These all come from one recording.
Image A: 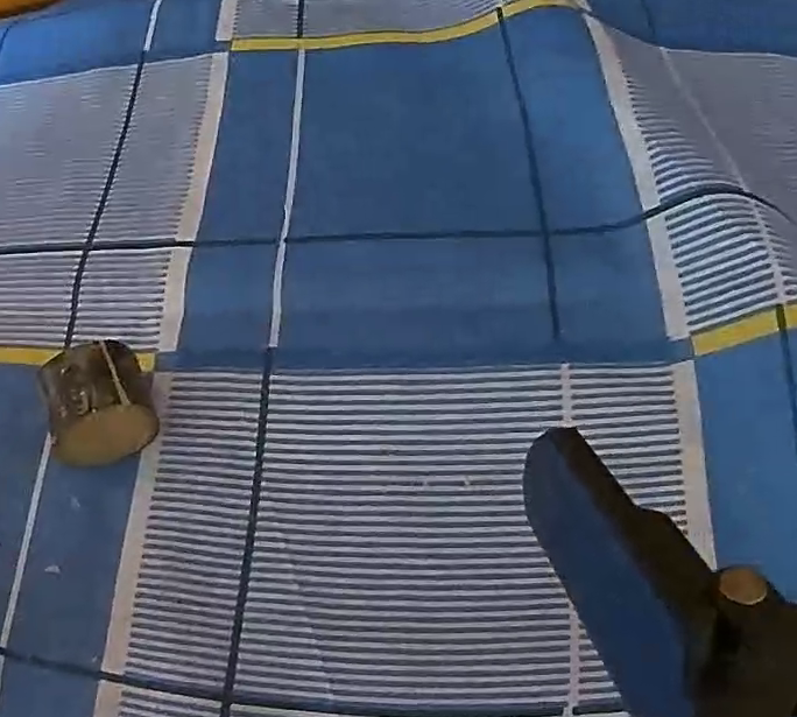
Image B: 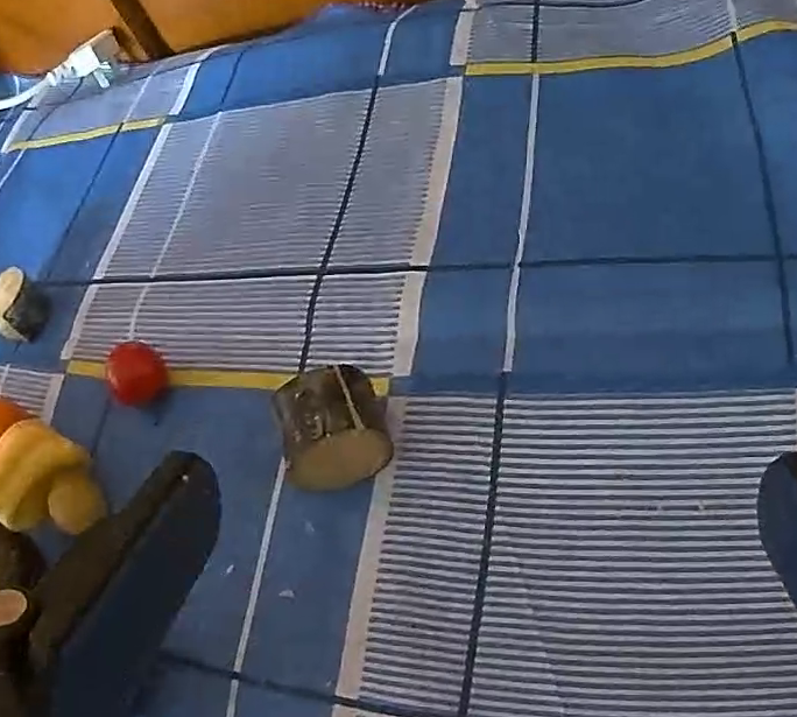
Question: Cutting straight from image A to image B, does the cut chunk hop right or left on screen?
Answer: Right

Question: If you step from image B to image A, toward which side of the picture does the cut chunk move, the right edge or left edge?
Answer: Left edge

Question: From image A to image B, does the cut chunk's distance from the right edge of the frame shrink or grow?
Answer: Shrink

